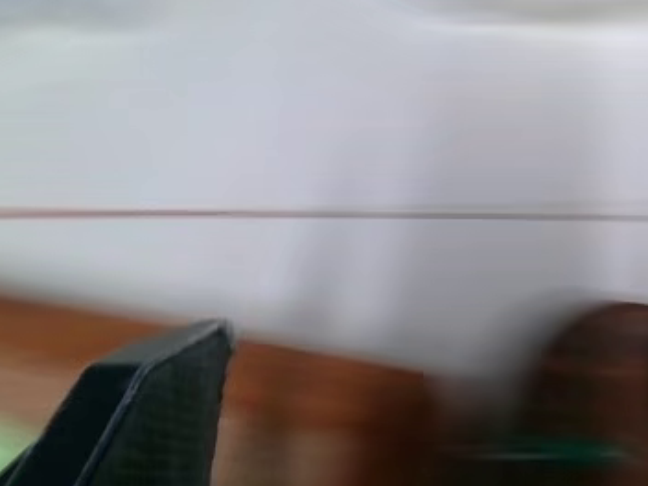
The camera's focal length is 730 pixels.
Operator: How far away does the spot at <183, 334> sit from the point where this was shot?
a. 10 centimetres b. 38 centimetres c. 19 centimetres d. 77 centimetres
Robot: a.
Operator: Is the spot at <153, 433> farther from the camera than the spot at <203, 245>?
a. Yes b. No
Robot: b.
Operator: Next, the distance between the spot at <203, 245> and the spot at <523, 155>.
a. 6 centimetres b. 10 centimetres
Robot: b.
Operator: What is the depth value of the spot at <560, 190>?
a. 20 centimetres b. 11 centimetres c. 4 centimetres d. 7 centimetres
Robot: a.
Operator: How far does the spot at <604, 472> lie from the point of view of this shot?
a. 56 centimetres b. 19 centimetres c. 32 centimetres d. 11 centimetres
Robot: d.
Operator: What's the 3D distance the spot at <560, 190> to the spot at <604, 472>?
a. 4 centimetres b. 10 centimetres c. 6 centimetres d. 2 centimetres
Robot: b.
